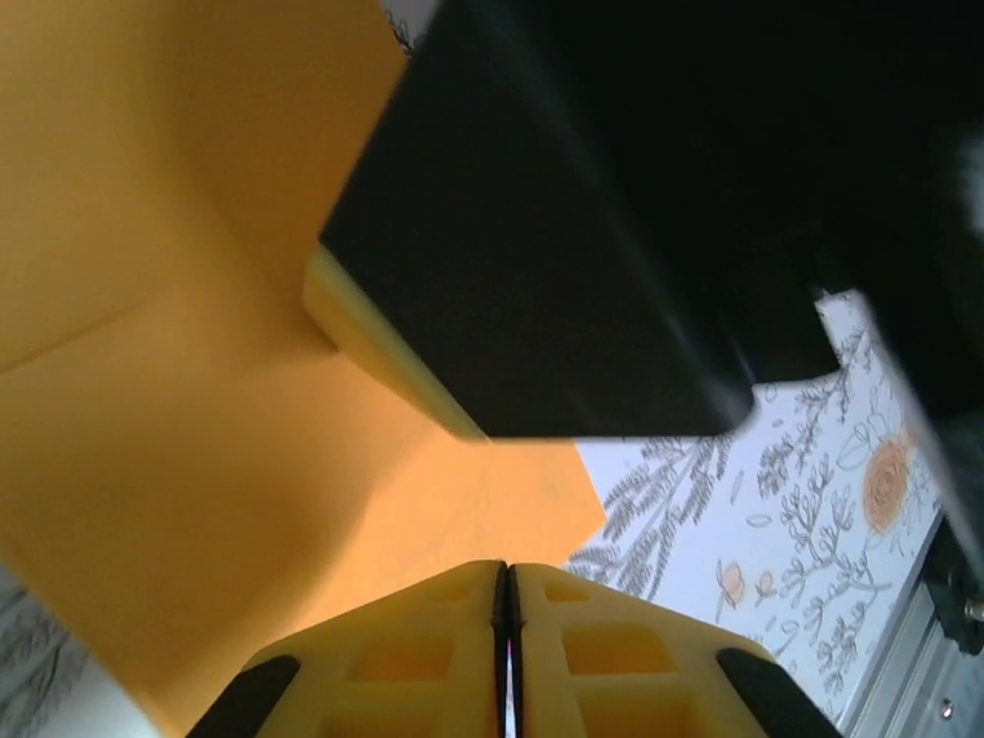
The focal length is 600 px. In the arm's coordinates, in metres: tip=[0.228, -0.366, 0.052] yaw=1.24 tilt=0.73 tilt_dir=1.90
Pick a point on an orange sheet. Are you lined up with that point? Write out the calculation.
Orange sheet: at (217, 488)
Spot straight below the gripper: (408, 535)
Offset right in the picture ~ -0.036 m
Offset up in the picture ~ 0.015 m
Picture right, in the arm's axes = (cos(yaw), sin(yaw)) = (cos(1.24), sin(1.24)) = (0.325, 0.946)
Picture up, in the arm's axes = (-sin(yaw), cos(yaw)) = (-0.946, 0.325)
Move = offset right * picture right + offset up * picture up = -0.036 * (0.325, 0.946) + 0.015 * (-0.946, 0.325) = (-0.026, -0.029) m
Target = tip + move = (0.228, -0.366) + (-0.026, -0.029) = (0.202, -0.395) m
Distance to move = sqrt((-0.026)**2 + (-0.029)**2) = 0.039 m
Lined up (within 0.02 m)? 0.039 >= 0.02, so no
